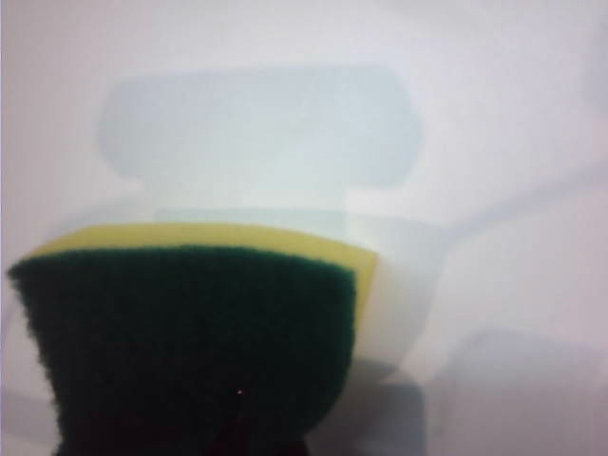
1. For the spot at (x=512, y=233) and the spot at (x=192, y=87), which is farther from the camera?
The spot at (x=192, y=87) sits farther back.
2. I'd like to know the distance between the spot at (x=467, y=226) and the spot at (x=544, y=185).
roughly 0.016 metres
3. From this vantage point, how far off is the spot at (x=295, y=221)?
Maybe 0.104 metres.
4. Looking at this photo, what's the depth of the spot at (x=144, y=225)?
The depth is 0.119 metres.
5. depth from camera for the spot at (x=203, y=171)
About 0.114 metres.
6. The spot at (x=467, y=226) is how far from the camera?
Estimated at 0.091 metres.
